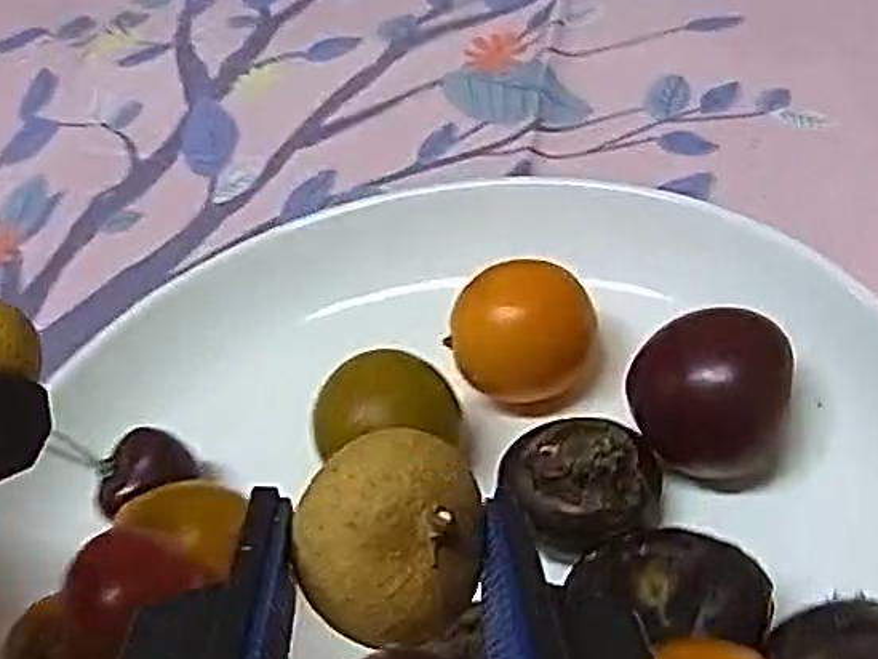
<question>Which direction, right or left, would a robot push the orange seen at (520, 331) to get it to the red tomato seen at (120, 570)?
[A] right
[B] left</question>
<answer>B</answer>
<question>Would a person carrying the yellow-green fruit seen at (386, 391) over to the red tomato seen at (120, 570) have to move it toward the right or the left side of the photo?
[A] left
[B] right</question>
<answer>A</answer>
<question>Given a 2.2 in finger opening, is the orange seen at (520, 331) narrow enough?
[A] No
[B] Yes</question>
<answer>B</answer>
<question>Regarding the picture, is the red tomato seen at (120, 570) down or up from the orange seen at (520, 331)?
[A] down
[B] up</question>
<answer>A</answer>
<question>On screen, must the yellow-green fruit seen at (386, 391) move down or up to reach the red tomato seen at (120, 570)?
[A] down
[B] up</question>
<answer>A</answer>
